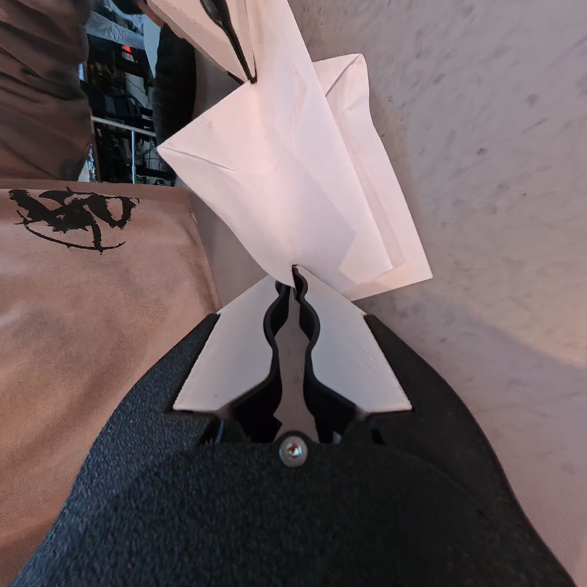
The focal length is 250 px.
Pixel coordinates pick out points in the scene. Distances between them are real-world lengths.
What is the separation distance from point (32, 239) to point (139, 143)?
406.5 cm

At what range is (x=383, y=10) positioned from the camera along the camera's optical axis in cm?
9.7

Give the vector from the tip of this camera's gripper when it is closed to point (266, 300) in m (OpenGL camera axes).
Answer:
(-0.011, -0.018, 0.049)

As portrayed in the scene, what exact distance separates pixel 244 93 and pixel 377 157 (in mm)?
130

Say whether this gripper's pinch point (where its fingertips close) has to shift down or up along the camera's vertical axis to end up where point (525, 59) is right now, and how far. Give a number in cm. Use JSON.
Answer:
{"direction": "up", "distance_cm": 4.9}

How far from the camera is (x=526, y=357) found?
73 mm

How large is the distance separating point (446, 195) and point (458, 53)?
4.3 cm

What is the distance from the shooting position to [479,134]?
7.6 centimetres

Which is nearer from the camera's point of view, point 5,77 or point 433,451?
point 433,451

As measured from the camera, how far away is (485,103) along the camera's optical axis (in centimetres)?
7.4

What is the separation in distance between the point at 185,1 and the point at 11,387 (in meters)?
0.295

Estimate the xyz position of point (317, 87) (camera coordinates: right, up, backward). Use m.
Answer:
(0.012, 0.103, -0.123)

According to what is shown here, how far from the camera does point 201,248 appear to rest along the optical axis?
0.314 m

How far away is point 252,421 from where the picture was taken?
0.071 meters

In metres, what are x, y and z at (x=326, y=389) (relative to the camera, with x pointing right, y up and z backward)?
(0.009, -0.027, -0.069)

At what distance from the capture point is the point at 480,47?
0.074 m

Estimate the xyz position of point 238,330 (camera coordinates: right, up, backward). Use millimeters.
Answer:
(-20, -13, -89)

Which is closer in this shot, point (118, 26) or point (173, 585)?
point (173, 585)

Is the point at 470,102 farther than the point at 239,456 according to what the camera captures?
Yes

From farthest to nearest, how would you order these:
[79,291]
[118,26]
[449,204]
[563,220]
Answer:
1. [118,26]
2. [79,291]
3. [449,204]
4. [563,220]

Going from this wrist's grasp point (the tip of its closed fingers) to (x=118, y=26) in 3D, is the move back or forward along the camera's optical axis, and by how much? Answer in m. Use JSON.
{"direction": "forward", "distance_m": 1.386}

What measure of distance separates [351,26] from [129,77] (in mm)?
5457

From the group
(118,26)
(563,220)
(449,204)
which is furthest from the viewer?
(118,26)

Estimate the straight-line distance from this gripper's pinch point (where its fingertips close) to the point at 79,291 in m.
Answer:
0.232

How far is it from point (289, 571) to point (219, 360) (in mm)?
50

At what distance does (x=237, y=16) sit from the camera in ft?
0.496

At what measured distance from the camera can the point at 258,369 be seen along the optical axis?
2.93 inches
